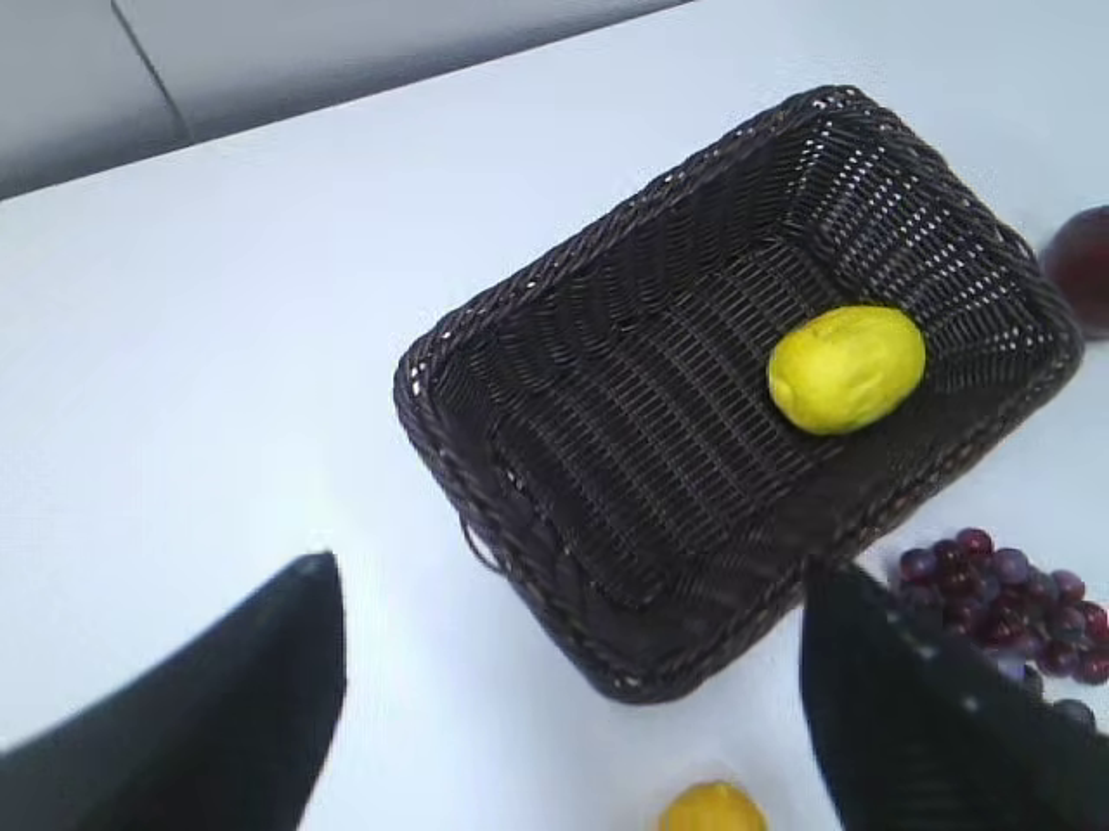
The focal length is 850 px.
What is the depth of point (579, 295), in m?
0.455
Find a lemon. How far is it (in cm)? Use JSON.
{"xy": [848, 367], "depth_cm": 46.3}
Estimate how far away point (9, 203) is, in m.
0.514
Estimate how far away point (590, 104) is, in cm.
55.5
